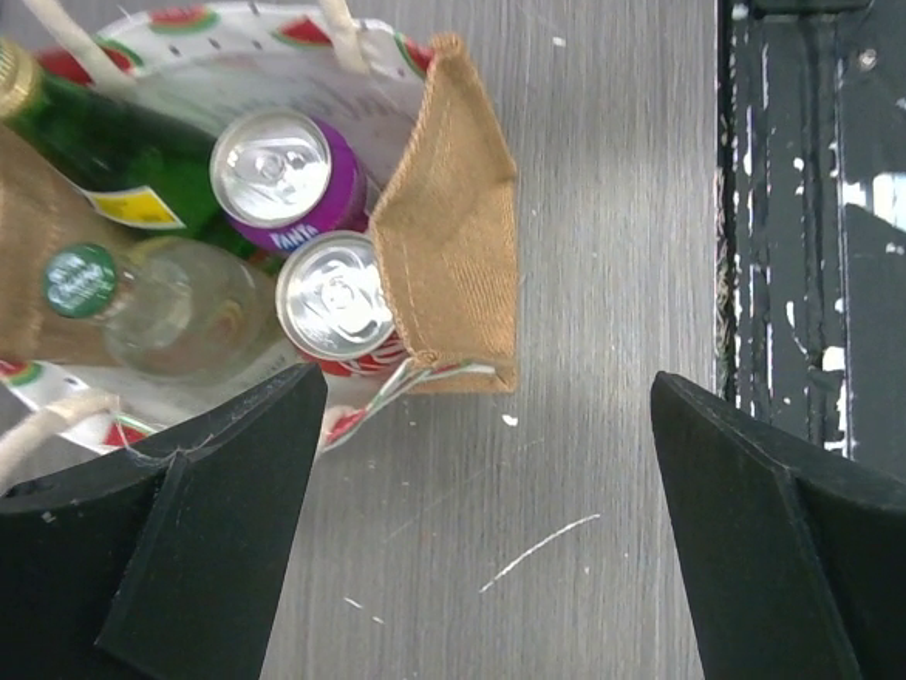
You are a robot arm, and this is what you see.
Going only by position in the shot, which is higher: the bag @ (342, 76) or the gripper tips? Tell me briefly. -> In the shot, the bag @ (342, 76) appears higher than the gripper tips.
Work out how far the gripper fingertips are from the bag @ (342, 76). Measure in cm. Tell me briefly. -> I estimate 18.5 cm.
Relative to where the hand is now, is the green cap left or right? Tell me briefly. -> Left.
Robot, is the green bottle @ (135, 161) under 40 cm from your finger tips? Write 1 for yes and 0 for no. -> 1
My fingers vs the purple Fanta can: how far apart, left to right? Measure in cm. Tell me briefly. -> Looks like 8.6 cm left.
